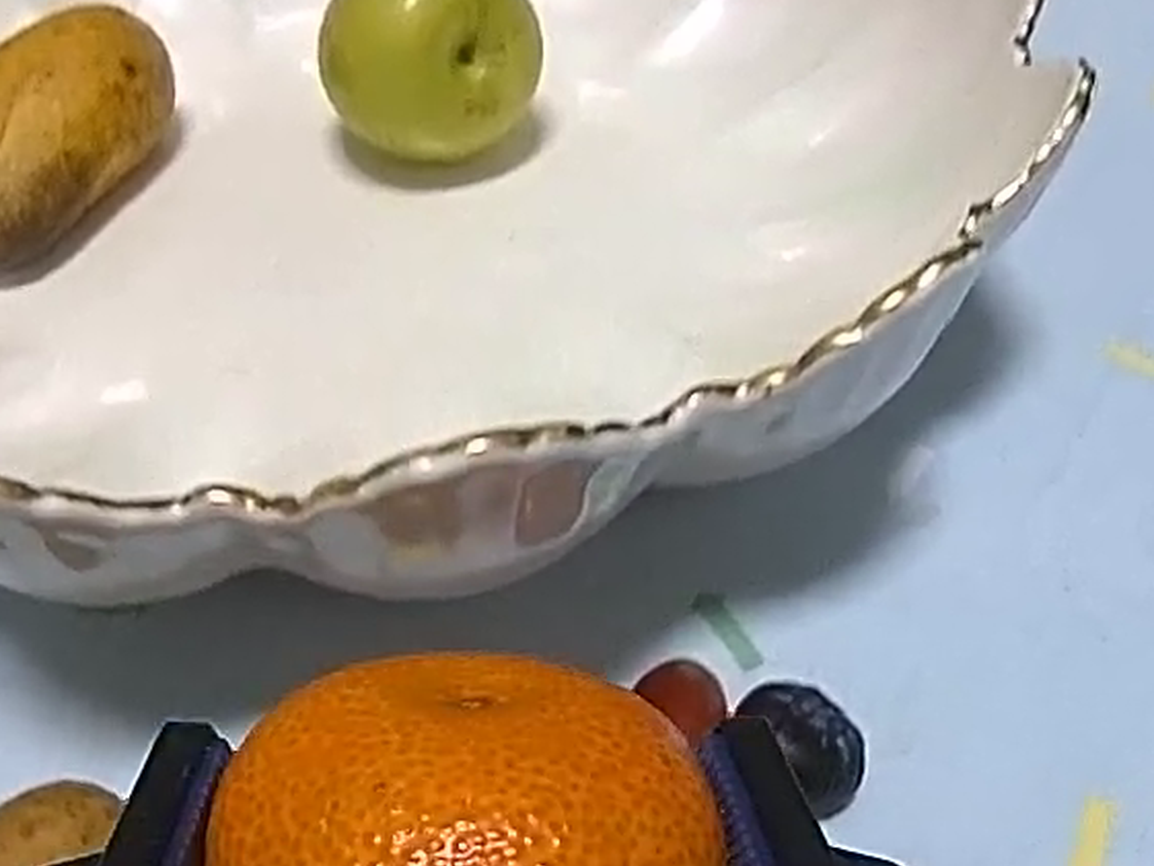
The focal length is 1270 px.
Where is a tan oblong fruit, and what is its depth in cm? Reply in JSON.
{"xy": [48, 120], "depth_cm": 25.6}
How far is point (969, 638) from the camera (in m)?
0.190
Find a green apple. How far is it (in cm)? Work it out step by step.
Location: (424, 46)
Edges: (319, 53), (542, 53)
Size in the image = 542 - 319 = 223 px
Physical size ≈ 4.7 cm
Distance = focal length · physical size / size in the image = 1270 · 4.7 / 223 = 26.8 cm
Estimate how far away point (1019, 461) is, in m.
0.215
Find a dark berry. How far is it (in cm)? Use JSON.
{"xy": [836, 751], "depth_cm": 16.6}
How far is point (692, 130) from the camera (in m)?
0.285
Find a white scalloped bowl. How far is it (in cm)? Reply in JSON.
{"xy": [778, 149], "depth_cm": 27.0}
